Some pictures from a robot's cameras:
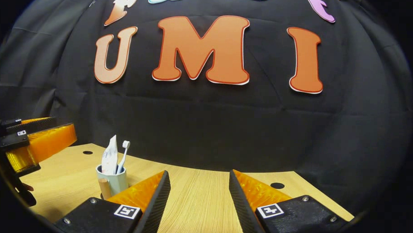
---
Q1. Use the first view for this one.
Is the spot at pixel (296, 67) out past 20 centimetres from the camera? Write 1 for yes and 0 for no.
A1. 1

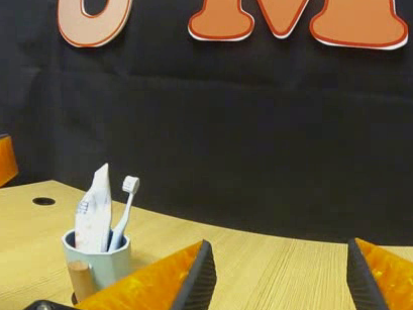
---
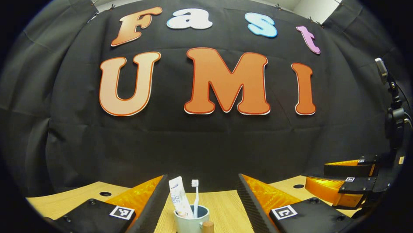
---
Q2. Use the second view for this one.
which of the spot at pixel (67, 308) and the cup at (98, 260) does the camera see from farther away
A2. cup at (98, 260)

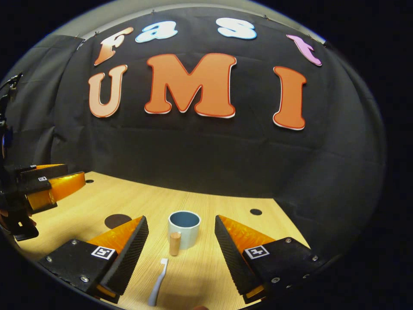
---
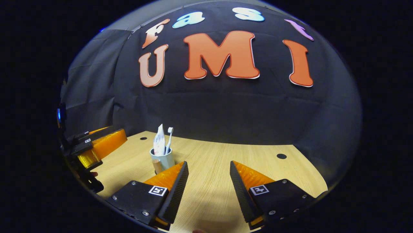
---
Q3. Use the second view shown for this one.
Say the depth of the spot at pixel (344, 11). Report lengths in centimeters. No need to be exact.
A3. 40

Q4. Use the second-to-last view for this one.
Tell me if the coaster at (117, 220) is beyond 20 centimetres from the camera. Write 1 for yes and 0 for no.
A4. 1

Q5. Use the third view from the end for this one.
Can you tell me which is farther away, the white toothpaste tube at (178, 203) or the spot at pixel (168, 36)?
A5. spot at pixel (168, 36)

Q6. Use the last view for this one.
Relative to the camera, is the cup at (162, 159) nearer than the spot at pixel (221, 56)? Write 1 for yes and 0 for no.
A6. 1

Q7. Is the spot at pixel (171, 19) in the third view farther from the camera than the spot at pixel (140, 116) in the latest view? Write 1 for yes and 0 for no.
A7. 0

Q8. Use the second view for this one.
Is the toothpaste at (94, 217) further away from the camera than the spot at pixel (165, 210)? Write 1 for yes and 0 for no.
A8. 0

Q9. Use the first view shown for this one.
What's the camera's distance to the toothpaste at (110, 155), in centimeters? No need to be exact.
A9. 27

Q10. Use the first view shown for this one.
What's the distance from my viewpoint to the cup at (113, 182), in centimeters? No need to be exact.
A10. 24

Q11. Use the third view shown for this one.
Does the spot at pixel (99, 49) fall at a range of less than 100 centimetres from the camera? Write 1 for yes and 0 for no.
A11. 1

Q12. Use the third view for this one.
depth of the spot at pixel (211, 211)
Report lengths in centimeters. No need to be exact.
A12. 39

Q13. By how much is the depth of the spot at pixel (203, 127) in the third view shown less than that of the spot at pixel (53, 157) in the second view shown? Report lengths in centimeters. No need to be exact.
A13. 26

